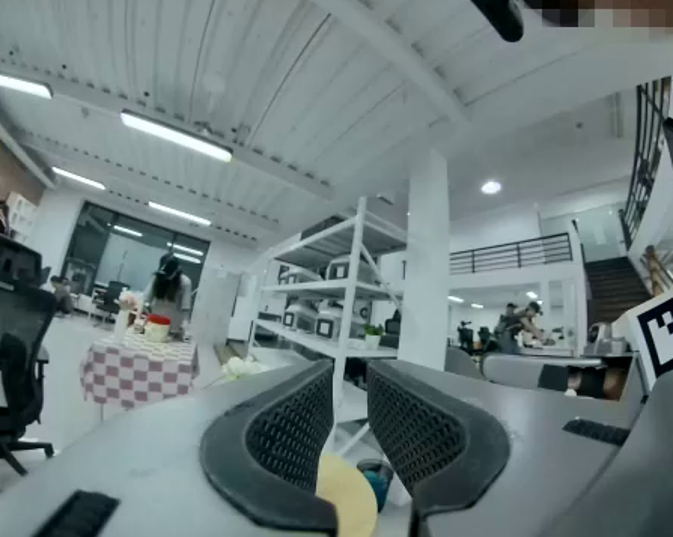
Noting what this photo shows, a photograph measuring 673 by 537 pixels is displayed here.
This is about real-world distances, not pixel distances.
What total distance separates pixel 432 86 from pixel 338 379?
1.949 metres

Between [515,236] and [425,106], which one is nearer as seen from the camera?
[425,106]

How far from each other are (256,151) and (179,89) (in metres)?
1.084

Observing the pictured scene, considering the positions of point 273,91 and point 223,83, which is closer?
point 223,83

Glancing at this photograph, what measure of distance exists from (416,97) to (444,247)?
4.068ft

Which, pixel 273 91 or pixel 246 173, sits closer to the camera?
pixel 273 91

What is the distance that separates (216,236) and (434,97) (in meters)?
5.361

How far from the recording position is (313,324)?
7.354 ft

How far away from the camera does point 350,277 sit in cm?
137.6

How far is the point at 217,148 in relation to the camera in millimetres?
1894

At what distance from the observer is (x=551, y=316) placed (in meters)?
4.789

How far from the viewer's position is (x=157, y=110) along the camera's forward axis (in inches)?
70.80

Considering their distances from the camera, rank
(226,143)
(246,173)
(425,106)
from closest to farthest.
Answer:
(425,106) < (226,143) < (246,173)

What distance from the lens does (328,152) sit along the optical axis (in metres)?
2.346

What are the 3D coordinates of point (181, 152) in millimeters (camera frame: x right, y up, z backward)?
(-2137, 1540, -2557)

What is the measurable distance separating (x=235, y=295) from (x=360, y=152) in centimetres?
444.1

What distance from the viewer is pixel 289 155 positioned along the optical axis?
2.480 meters

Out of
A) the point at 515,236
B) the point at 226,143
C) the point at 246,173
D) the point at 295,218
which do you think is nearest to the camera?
the point at 226,143

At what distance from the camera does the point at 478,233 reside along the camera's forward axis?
6425 millimetres

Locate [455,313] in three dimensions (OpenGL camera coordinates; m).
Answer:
(4.085, -1.615, -7.287)

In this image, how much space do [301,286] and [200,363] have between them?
2.944 m

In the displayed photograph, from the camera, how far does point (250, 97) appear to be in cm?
167.9

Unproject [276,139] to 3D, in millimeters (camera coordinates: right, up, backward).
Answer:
(-668, 1398, -2216)
